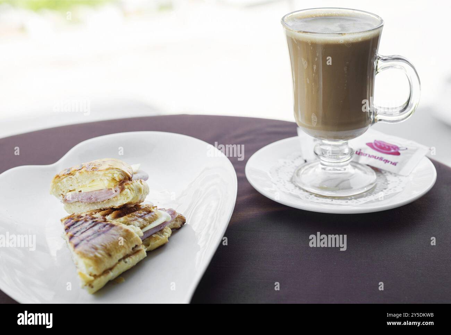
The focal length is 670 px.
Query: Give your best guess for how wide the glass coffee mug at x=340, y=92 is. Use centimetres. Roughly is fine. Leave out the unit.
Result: 10
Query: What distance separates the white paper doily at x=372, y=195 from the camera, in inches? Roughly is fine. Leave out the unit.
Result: 21
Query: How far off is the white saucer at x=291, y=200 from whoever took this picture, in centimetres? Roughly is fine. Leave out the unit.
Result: 51
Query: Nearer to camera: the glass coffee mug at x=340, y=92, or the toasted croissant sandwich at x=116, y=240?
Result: toasted croissant sandwich
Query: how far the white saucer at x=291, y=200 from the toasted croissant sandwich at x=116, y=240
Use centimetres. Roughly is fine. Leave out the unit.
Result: 14
